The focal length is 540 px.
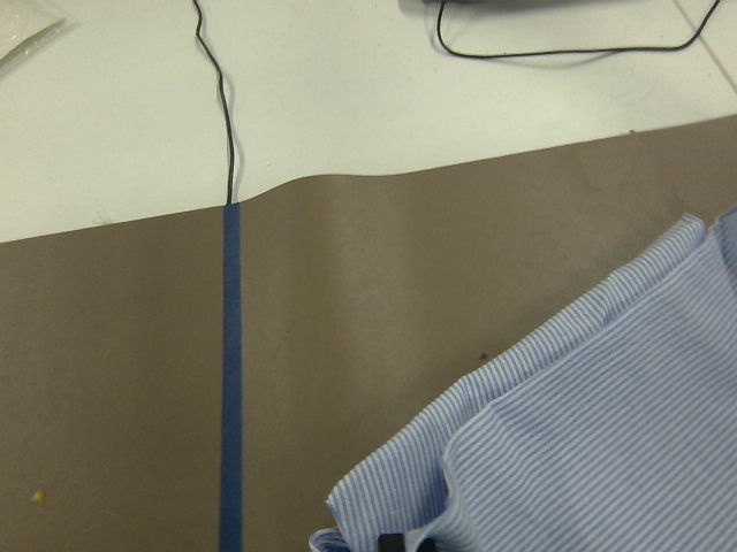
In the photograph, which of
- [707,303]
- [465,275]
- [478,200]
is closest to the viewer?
[707,303]

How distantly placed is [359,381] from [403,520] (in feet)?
0.275

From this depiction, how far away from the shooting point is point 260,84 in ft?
1.698

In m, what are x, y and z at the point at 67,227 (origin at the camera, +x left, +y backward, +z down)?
(0.253, -0.449, -0.044)

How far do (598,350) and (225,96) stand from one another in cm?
42.7

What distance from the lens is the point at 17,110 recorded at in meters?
0.529

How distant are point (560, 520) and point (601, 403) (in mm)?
48

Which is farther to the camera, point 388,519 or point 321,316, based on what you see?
point 321,316

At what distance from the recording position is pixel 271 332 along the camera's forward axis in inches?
10.60

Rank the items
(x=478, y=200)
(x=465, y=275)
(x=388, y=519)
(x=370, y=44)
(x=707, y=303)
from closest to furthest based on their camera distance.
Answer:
(x=388, y=519) < (x=707, y=303) < (x=465, y=275) < (x=478, y=200) < (x=370, y=44)

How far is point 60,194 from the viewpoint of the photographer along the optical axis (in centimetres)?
46.8

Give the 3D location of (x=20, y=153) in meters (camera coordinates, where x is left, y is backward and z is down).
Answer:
(0.326, -0.499, -0.118)

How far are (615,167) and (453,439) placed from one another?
19.4 cm

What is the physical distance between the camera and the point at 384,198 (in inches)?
11.92

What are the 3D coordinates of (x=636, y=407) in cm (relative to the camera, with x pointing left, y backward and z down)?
(-10.5, -21.1, 5.1)

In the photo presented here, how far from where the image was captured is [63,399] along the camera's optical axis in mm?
262

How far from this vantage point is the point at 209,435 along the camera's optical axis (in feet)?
0.809

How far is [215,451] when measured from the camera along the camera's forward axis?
0.796 ft

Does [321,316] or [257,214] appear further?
[257,214]

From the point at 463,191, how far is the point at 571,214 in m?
0.059

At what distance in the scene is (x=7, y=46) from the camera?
0.573 metres

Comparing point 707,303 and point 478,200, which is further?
point 478,200

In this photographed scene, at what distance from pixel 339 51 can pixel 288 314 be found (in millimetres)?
355
